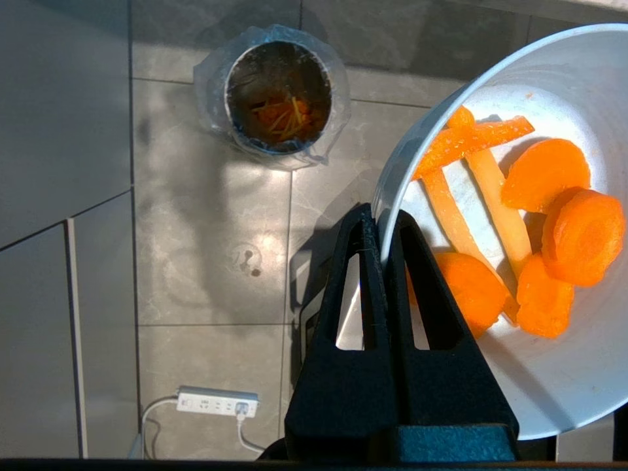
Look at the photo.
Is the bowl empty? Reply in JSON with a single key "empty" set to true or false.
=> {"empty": false}
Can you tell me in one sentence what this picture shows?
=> A black gripper holds the rim of a white bowl of orange vegetable pieces above a tiled floor, where a bin lined with a clear bag and a white power strip can be seen.
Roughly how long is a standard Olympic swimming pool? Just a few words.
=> 50 metres long
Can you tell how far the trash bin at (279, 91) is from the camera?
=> approximately 95 centimeters
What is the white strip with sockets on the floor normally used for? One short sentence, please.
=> It is used to plug several electrical devices into one power source.
